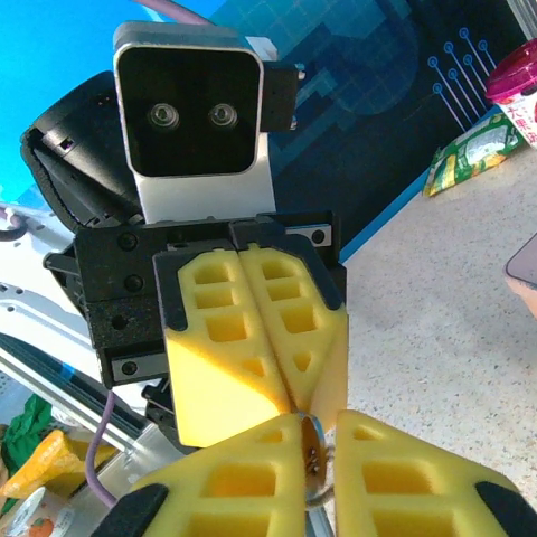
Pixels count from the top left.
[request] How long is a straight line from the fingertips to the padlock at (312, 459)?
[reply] Roughly 0.005 metres
